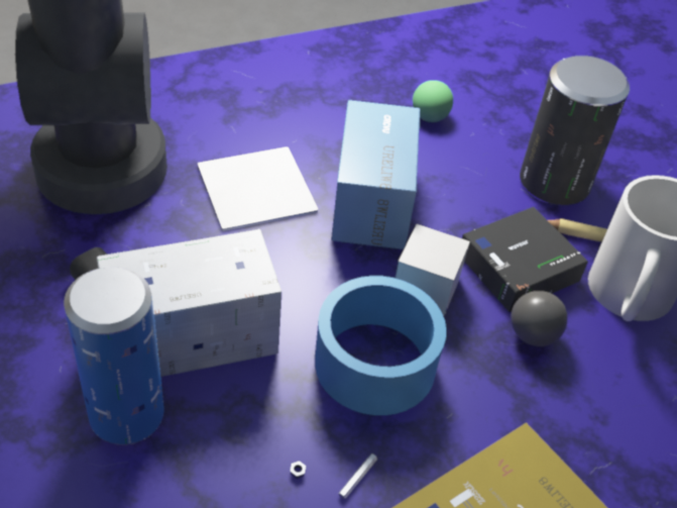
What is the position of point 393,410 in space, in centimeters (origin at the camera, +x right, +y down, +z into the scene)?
(4.0, 11.4, 66.5)

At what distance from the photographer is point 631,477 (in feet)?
2.131

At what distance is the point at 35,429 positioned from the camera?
63.3 cm

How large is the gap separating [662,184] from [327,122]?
0.320 m

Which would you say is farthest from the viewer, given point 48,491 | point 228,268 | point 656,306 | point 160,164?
point 160,164

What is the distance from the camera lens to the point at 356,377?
2.093 feet

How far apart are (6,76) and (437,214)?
6.144 feet

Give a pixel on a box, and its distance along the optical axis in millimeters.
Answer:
(376, 175), 742 millimeters

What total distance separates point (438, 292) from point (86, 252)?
28.1 centimetres

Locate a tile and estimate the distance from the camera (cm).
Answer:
(256,189), 81.3 cm

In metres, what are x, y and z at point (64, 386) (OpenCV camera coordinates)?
(-0.201, 0.097, 0.660)

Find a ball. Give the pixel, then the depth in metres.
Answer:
[433, 101], 0.875 metres

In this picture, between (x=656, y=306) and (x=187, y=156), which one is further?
(x=187, y=156)

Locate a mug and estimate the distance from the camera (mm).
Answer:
(650, 247), 694 mm

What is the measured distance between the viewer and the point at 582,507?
60.1cm

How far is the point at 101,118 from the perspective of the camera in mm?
724

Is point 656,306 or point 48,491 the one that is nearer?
point 48,491

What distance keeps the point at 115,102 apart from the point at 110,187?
82 mm

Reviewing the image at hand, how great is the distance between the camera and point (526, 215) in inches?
30.93

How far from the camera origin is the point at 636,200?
741 mm

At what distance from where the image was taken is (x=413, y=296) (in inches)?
26.96
